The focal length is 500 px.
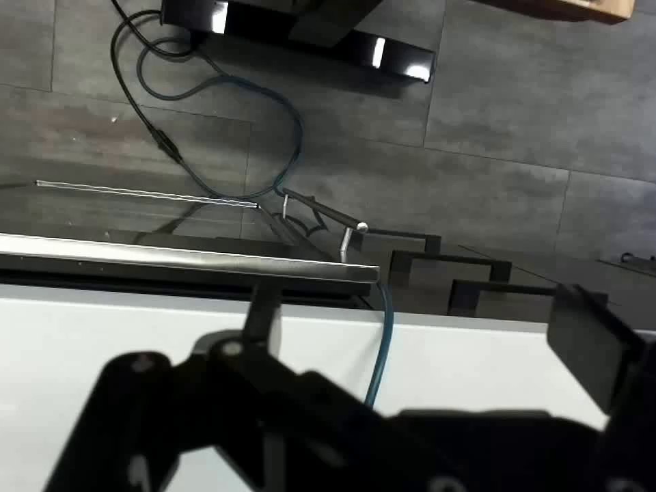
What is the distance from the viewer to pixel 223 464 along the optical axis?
457 millimetres

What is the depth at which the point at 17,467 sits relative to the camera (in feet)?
1.370

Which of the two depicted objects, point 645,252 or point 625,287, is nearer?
point 625,287

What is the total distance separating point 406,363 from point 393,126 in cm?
95.4

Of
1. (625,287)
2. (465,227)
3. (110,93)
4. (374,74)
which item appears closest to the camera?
(625,287)

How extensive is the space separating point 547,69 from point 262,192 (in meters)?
0.860

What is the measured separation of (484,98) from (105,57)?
965 millimetres

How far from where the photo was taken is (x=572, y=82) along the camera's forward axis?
4.657ft

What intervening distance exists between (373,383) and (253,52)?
101.4 centimetres

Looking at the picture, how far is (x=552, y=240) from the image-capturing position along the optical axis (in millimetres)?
1486

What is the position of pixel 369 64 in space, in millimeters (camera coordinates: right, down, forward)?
(100, -440, 1220)

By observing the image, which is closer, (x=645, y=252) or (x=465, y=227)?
(x=465, y=227)

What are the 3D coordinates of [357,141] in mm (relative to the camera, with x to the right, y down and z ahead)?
(76, -273, 1316)

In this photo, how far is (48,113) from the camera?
115.3 cm

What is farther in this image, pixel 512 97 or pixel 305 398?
pixel 512 97

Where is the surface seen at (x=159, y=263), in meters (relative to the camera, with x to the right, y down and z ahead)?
(-0.157, 0.016, 0.463)

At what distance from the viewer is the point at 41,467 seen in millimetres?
422

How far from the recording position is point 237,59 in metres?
1.222

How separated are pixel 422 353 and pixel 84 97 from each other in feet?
3.444

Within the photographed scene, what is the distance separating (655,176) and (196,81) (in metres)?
1.347

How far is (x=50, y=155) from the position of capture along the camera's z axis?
117.0 centimetres

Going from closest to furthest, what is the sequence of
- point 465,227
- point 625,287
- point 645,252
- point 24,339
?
point 24,339, point 625,287, point 465,227, point 645,252

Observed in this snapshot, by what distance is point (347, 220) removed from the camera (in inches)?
23.64
